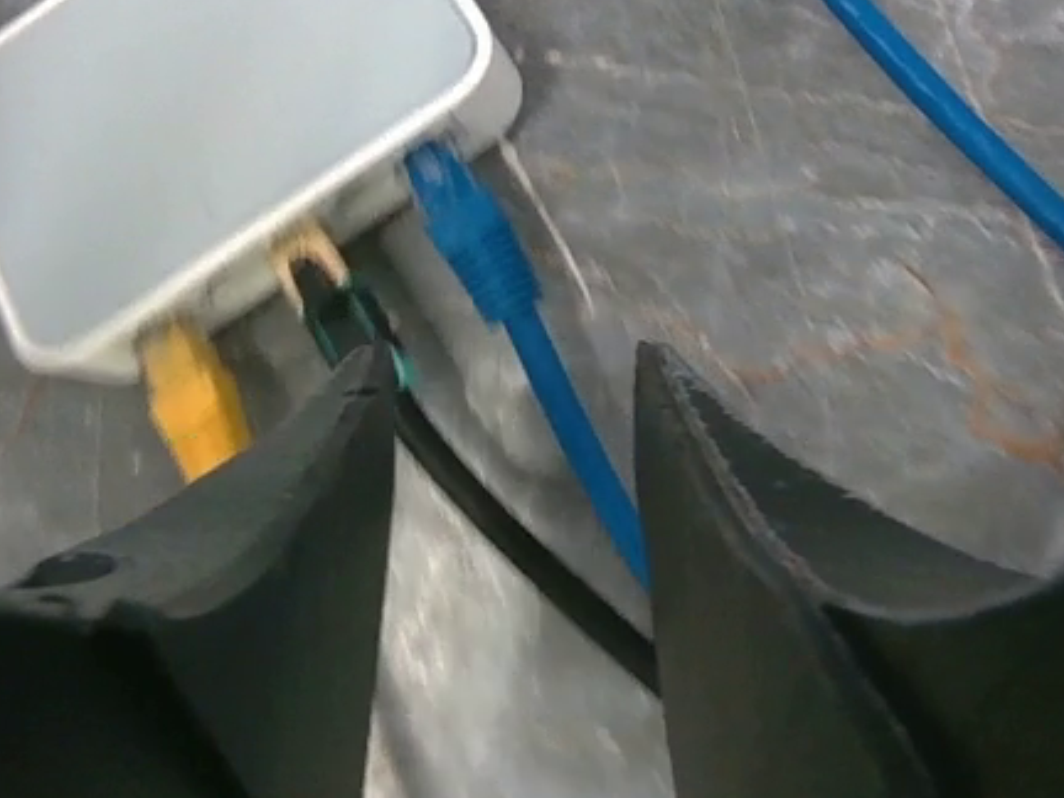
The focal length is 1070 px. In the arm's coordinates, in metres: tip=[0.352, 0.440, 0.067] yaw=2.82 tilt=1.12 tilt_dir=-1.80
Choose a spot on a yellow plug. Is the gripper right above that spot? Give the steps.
Yellow plug: at (195, 400)
Spot straight below the gripper: (566, 392)
Error right in the picture ≈ -0.065 m
Error up in the picture ≈ -0.002 m
Picture right, in the arm's axes = (cos(yaw), sin(yaw)) = (cos(2.82), sin(2.82)) = (-0.949, 0.316)
Picture up, in the arm's axes = (-sin(yaw), cos(yaw)) = (-0.316, -0.949)
Move = error right * picture right + error up * picture up = -0.065 * (-0.949, 0.316) + (-0.002) * (-0.316, -0.949) = (0.062, -0.019) m
Goal = tip + move = (0.352, 0.440) + (0.062, -0.019) = (0.414, 0.421) m
Distance to move = sqrt(0.062^2 + (-0.019)^2) = 0.065 m
Lined up (within 0.02 m)? 0.065 >= 0.02, so no
